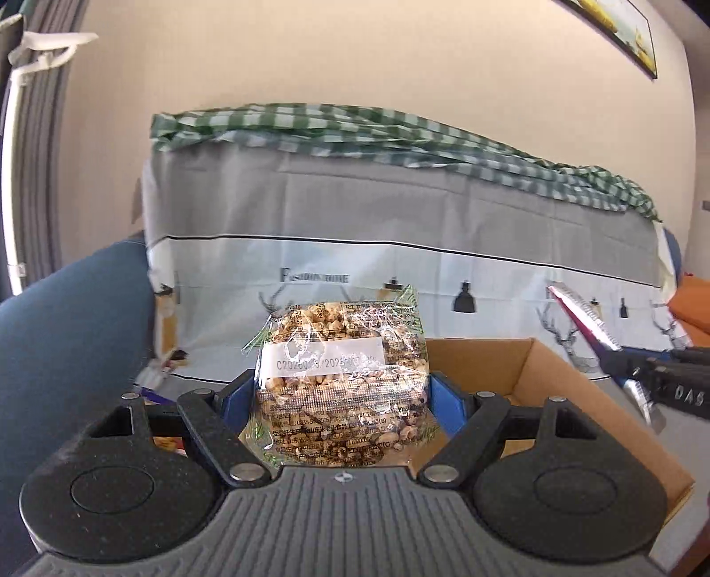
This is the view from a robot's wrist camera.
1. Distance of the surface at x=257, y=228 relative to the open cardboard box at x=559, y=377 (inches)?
21.7 inches
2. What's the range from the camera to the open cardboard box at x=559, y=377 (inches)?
14.8 inches
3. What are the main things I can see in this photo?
Gripper, clear packet of brown pieces, cardboard box, second robot gripper, shiny packet, sofa, cloths, wall picture
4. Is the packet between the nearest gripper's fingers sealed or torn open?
It looks sealed
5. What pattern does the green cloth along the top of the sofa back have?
Green and white checks
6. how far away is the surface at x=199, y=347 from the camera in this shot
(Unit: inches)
21.1 inches
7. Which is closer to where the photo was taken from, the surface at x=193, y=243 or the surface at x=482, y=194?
the surface at x=193, y=243
